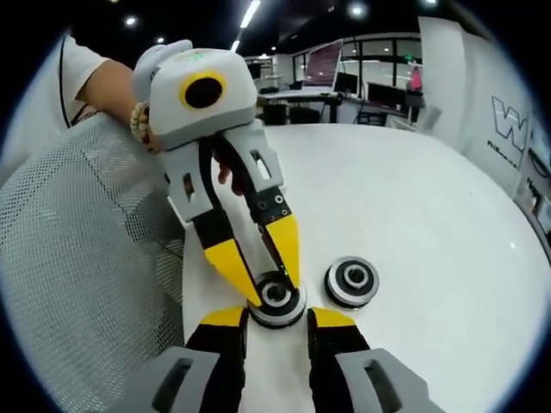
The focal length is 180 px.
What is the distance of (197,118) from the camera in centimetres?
8.3

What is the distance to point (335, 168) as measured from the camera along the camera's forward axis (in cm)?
29.5

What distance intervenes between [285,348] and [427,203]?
28.5 cm

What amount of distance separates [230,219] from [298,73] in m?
5.857

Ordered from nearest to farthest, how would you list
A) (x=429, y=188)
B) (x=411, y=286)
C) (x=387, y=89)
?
1. (x=411, y=286)
2. (x=429, y=188)
3. (x=387, y=89)

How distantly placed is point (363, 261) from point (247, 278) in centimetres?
9.2

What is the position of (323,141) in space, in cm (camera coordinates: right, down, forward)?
(11.0, -18.7, 40.5)

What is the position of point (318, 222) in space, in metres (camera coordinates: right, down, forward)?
(0.044, 0.004, 0.195)

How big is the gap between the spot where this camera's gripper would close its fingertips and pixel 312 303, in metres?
0.023

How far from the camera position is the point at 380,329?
4.08 inches

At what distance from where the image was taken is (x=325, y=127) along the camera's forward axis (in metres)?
0.518

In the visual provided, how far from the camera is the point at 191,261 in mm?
159

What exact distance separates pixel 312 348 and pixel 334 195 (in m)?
0.194

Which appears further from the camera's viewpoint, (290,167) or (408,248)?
(290,167)

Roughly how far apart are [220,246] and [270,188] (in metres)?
0.049

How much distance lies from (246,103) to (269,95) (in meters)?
0.645

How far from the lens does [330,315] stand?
3.50 inches

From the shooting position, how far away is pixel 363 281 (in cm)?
11.6

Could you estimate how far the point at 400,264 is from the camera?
0.479ft

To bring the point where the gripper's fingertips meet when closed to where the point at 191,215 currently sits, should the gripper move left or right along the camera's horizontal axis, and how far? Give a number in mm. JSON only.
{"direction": "left", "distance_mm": 59}

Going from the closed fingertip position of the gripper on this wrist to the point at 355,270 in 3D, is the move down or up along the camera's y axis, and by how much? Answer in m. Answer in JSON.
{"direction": "up", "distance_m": 0.022}

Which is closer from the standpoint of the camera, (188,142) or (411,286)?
(188,142)

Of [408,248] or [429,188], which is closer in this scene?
[408,248]

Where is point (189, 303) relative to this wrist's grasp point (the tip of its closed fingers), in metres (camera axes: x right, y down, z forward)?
(-0.077, 0.009, 0.002)

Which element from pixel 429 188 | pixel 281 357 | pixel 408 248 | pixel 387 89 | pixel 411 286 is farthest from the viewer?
pixel 387 89

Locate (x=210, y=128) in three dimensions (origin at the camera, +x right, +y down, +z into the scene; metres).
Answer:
(-0.041, -0.055, 0.097)

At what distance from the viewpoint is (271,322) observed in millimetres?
105
